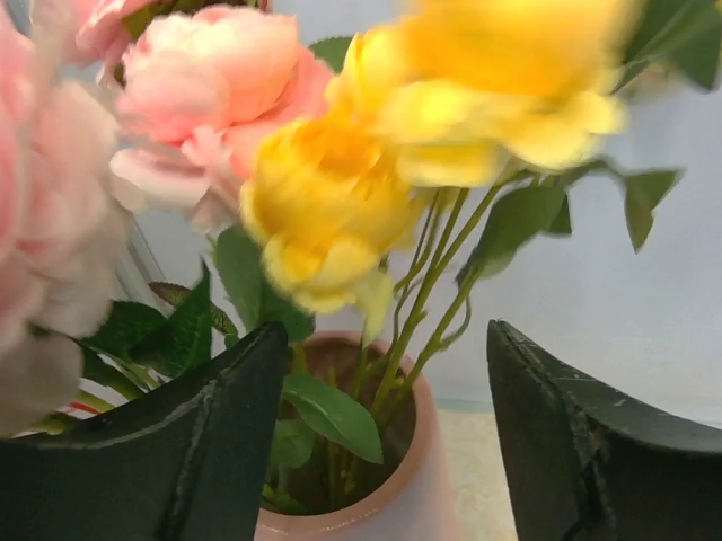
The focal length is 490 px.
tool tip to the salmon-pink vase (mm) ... 67
